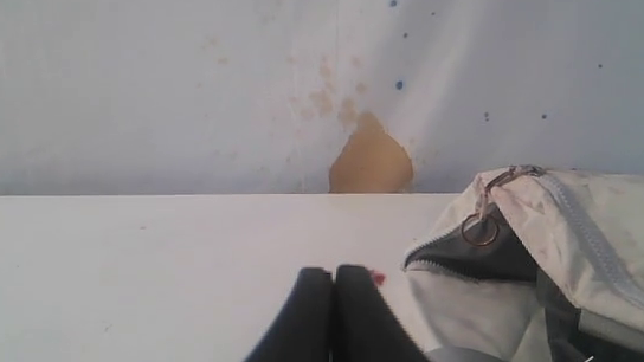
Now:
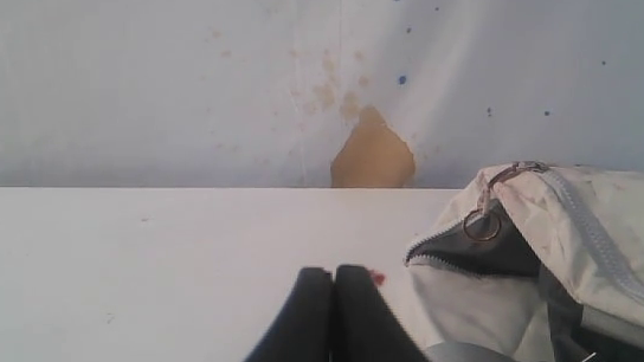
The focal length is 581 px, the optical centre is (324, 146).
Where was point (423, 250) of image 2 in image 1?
[421, 255]
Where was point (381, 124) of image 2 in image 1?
[379, 130]
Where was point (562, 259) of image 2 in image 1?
[560, 263]
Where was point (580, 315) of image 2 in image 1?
[578, 319]
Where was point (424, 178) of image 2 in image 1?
[422, 182]
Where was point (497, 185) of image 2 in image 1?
[495, 189]
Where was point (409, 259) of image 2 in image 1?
[407, 264]
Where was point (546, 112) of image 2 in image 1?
[543, 116]
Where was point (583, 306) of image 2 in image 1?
[580, 310]
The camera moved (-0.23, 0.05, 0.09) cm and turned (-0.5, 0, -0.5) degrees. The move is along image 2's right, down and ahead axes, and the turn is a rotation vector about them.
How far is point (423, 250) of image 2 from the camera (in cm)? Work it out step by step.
Match in image 1: (421, 255)
Lens distortion: small
With the camera's turn undone = (421, 255) rotated by (0.5, 0, 0.5) degrees = (420, 251)
Disparity in x = 420 - 423 = -3 px, too small to triangulate
Depth by eye ≈ 53.2 cm
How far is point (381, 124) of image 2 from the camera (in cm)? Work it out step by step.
Match in image 1: (379, 130)
Lens distortion: small
With the camera's turn undone = (379, 130) rotated by (0.5, 0, 0.5) degrees = (379, 125)
Disparity in x = 379 - 381 = -2 px, too small to triangulate
Depth by eye ≈ 78.7 cm
